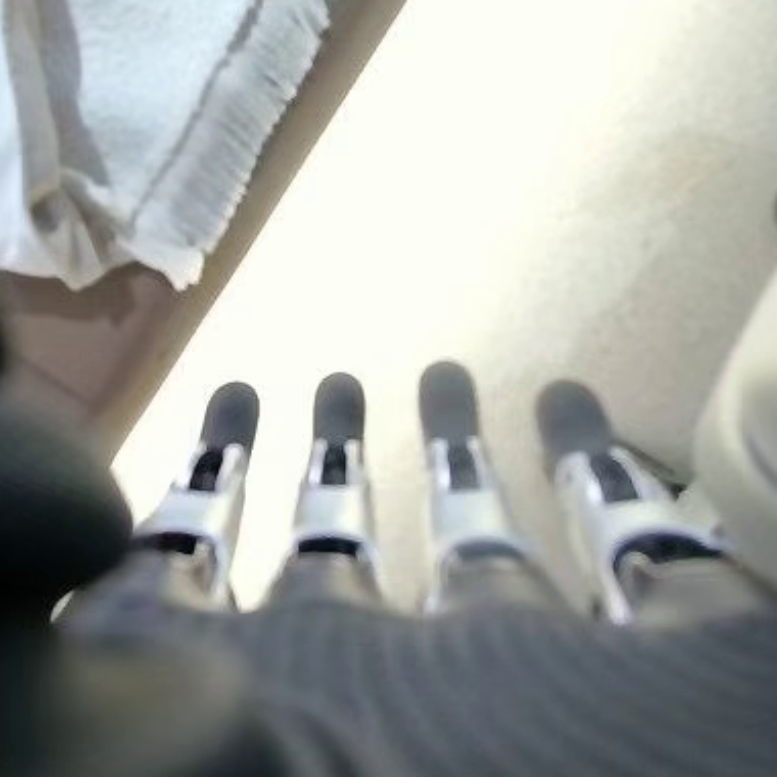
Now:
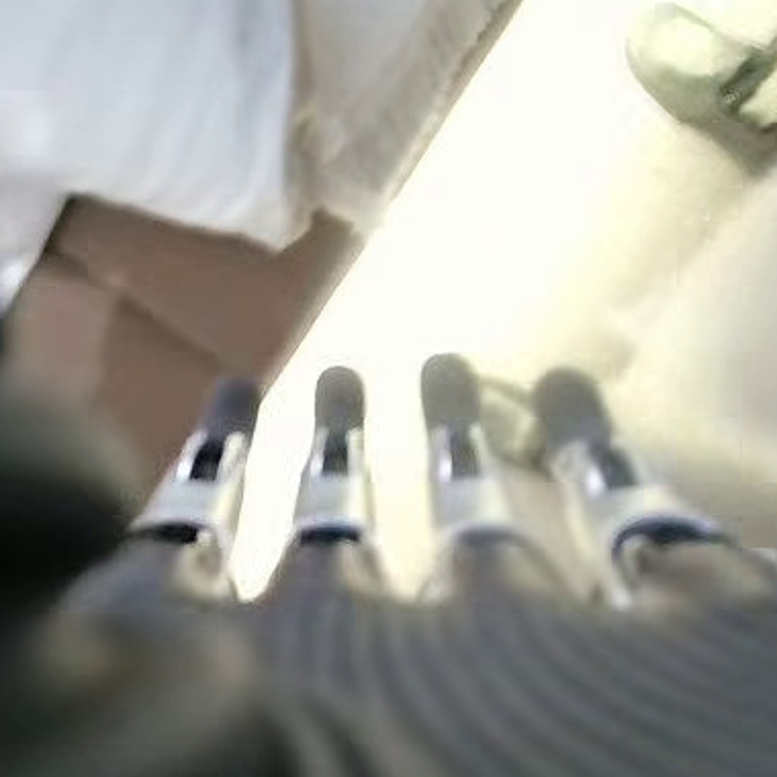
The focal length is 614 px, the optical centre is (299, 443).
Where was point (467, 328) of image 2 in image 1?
[348, 368]
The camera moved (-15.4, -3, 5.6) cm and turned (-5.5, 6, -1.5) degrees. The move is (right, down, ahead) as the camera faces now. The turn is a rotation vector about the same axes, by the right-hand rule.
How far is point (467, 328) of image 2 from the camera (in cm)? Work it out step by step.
Match in image 1: (348, 368)
Lens distortion: small
With the camera's turn undone = (348, 368) rotated by (5.5, -6, 1.5) degrees = (287, 308)
Disparity in x = 287 - 467 = -180 px
Pixels from centre = 287 - 299 = -12 px
Depth = (focal length * move right - pixels from centre * move ahead) / disparity = (614 * (-15.4) - (-12) * 5.6) / (-180) = (-9455.6 - (-67.2)) / (-180) = -9388.4 / (-180) = 52.2 cm
